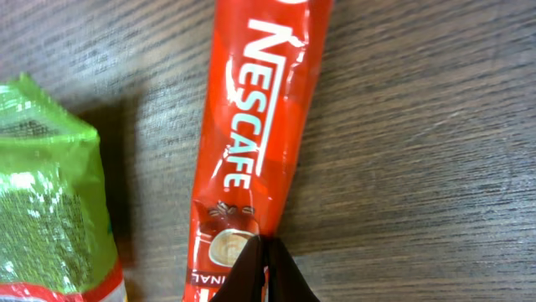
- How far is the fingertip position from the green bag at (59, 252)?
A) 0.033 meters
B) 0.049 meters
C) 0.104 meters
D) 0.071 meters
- D
